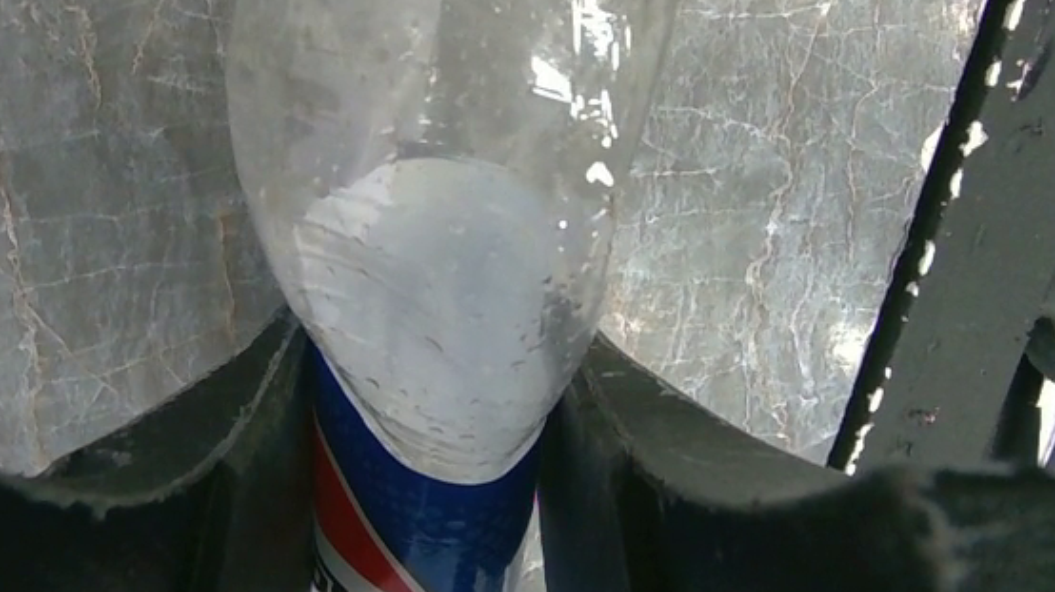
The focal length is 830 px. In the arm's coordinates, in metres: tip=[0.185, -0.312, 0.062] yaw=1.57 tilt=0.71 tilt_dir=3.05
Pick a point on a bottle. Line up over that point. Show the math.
Bottle: pixel (456, 12)
Spot straight below the gripper: (432, 299)
Offset right in the picture ≈ -0.002 m
Offset up in the picture ≈ 0.048 m
Picture right, in the arm's axes = (cos(yaw), sin(yaw)) = (cos(1.57), sin(1.57)) = (0.001, 1.000)
Picture up, in the arm's axes = (-sin(yaw), cos(yaw)) = (-1.000, 0.001)
Move = offset right × picture right + offset up × picture up = -0.002 × (0.001, 1.000) + 0.048 × (-1.000, 0.001) = (-0.048, -0.002) m
New position = tip + move = (0.185, -0.312) + (-0.048, -0.002) = (0.137, -0.314) m
Distance to move = √((-0.048)² + (-0.002)²) = 0.048 m
Lined up already (within 0.02 m)? 0.048 ≥ 0.02, so no
